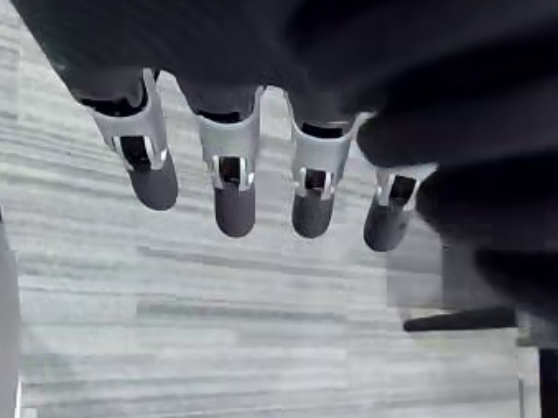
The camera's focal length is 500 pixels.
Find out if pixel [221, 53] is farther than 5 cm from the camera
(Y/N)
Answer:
Y
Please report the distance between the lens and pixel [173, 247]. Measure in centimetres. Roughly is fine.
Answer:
65 cm
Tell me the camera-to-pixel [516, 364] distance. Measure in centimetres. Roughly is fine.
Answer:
86 cm
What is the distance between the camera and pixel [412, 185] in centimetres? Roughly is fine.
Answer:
15 cm
